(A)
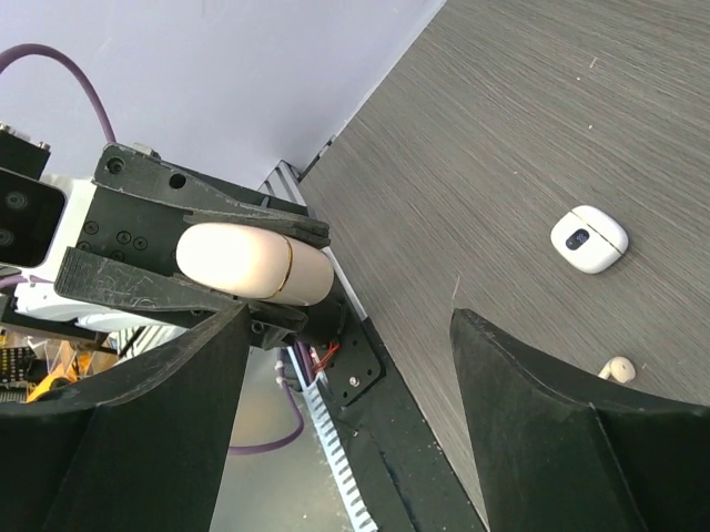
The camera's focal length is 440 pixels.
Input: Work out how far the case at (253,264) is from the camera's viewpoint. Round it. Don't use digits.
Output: thirteen centimetres
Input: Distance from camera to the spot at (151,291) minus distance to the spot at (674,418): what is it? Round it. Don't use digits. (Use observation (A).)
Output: fourteen centimetres
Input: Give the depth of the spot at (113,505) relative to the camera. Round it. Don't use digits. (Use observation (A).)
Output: seven centimetres
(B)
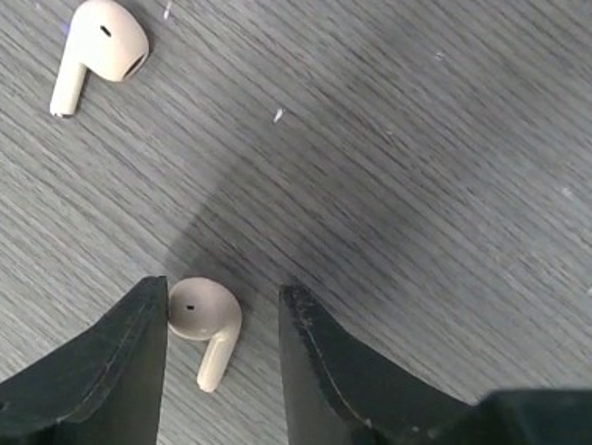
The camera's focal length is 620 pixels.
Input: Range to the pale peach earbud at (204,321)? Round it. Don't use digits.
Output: fifteen centimetres
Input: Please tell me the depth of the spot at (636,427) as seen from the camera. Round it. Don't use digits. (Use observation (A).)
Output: five centimetres
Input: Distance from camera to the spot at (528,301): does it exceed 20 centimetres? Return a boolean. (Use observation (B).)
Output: false
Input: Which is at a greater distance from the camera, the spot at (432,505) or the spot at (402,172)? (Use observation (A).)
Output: the spot at (402,172)
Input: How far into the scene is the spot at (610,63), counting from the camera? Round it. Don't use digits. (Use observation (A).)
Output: thirty-eight centimetres
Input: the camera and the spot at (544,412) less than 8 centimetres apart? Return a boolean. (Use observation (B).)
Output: true
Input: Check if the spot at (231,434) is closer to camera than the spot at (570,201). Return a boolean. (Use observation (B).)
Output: false
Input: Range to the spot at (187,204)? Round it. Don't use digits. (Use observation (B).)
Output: fifteen centimetres
